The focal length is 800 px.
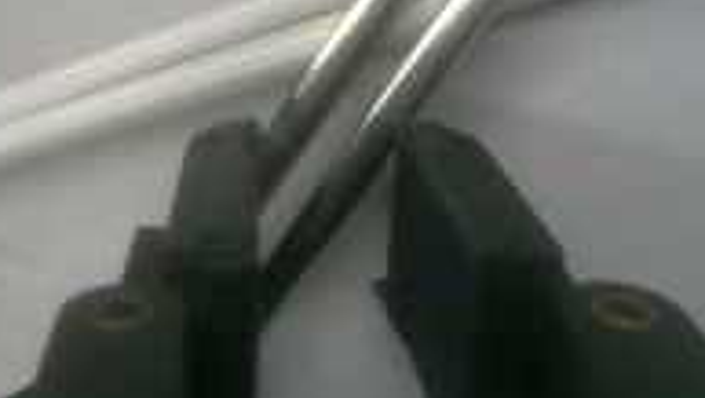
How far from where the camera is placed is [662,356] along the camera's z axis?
0.07 meters

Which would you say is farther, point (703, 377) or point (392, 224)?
point (392, 224)

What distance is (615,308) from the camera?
0.236 ft

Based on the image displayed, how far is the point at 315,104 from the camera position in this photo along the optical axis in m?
0.10

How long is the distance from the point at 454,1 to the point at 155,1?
0.192ft

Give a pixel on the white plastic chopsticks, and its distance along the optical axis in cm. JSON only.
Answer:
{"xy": [213, 63], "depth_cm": 11.0}

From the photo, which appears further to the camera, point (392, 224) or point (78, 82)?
point (78, 82)

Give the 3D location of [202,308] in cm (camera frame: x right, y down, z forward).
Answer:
(-1.3, 1.0, 6.9)

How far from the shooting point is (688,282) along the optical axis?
110 mm

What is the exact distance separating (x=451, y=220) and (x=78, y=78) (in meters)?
0.08

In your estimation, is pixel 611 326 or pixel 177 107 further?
pixel 177 107

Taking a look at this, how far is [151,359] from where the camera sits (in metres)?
0.06

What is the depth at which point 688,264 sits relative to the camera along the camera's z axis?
4.34 inches

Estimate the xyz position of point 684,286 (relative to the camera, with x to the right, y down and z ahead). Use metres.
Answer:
(0.042, 0.011, 0.110)

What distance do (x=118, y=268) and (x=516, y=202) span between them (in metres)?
0.07

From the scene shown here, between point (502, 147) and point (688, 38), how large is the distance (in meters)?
0.03

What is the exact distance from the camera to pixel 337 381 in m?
0.12

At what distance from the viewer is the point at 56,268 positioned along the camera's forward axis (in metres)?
0.13
